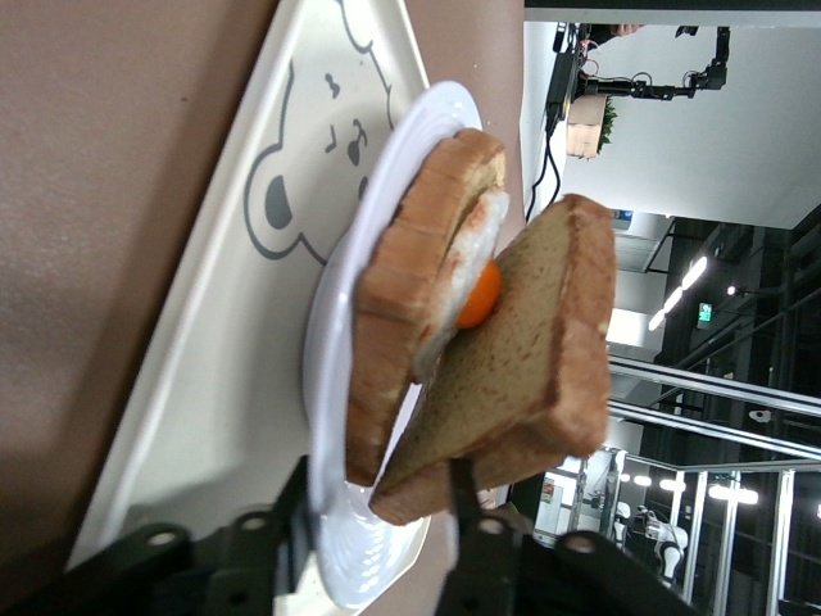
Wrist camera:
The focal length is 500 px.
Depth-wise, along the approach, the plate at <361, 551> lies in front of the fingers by 0.6 in.
